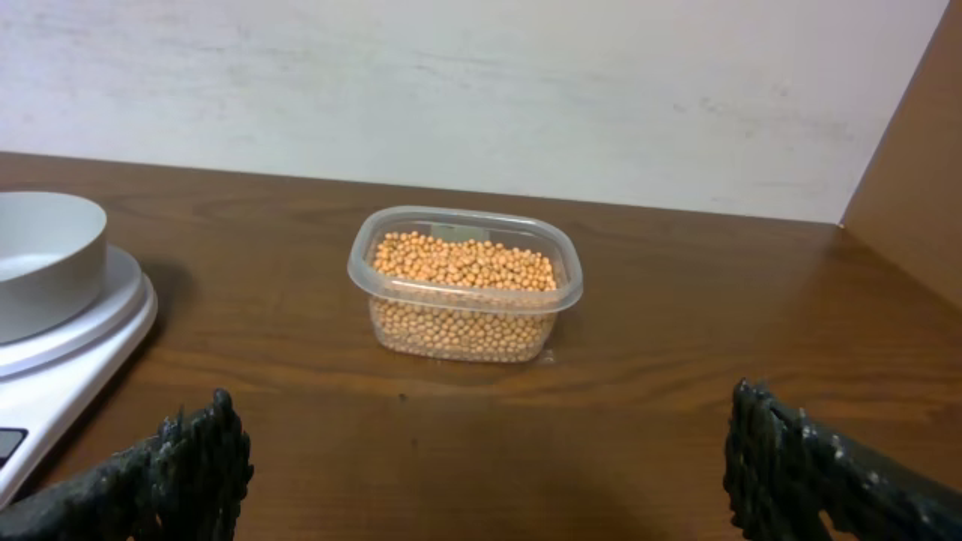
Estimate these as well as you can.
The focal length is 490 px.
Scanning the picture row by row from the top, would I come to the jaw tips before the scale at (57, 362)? no
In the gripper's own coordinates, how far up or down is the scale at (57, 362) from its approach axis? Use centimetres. down: 9.4 centimetres
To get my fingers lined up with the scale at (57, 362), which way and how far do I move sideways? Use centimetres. left: 24.2 centimetres
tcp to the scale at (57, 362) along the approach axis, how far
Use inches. 6.2 inches
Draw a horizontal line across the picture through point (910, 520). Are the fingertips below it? no
